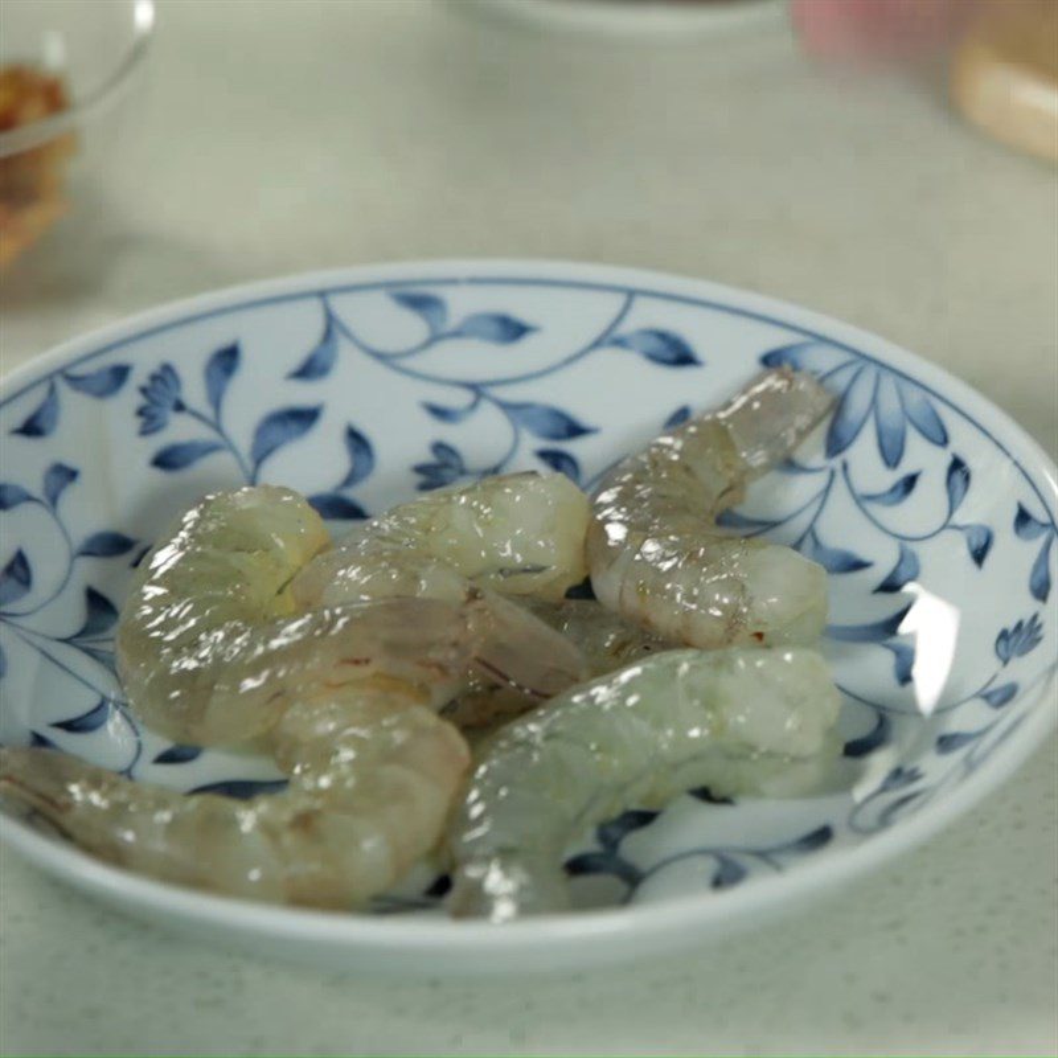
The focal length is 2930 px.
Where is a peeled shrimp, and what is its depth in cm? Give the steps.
Location: (283, 648)
Endpoints: (124, 612), (573, 648)
Apparent size = sqrt((573 - 124)^2 + (648 - 612)^2) = 450 px
True size ≈ 7.0 cm
Distance = focal length * true size / apparent size = 2930 * 7.0 / 450 = 45.6 cm
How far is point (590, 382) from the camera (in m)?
0.549
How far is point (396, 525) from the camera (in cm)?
48.9
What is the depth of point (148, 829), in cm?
42.3
